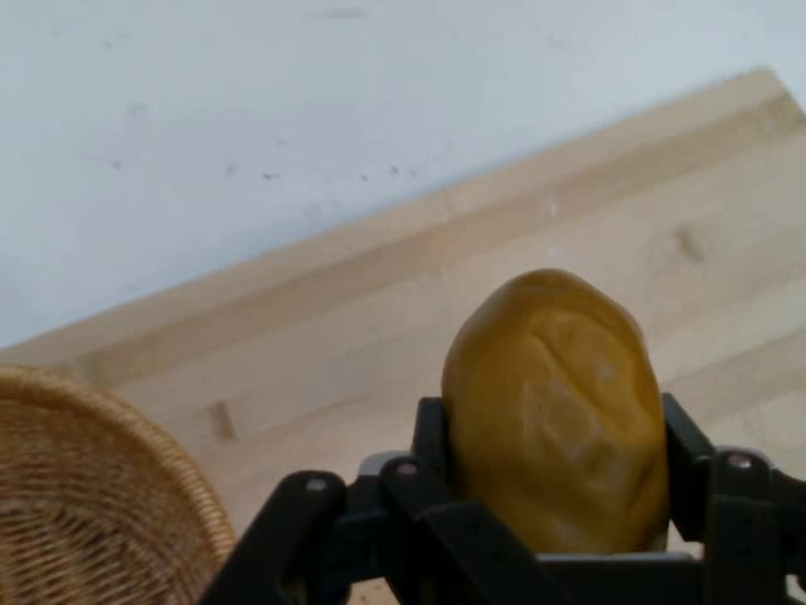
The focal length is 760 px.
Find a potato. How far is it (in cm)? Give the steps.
Location: (554, 410)
Endpoints: (448, 422), (661, 404)
Size in pixels = sqrt((661 - 448)^2 + (422 - 404)^2) = 214 px
Actual size ≈ 4.4 cm
Distance from the camera = focal length * actual size / size in pixels = 760 * 4.4 / 214 = 15.6 cm
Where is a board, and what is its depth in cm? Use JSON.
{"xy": [379, 328], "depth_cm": 39.1}
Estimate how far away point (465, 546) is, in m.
0.104
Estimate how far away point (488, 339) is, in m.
0.162
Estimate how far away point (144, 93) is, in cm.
47.7
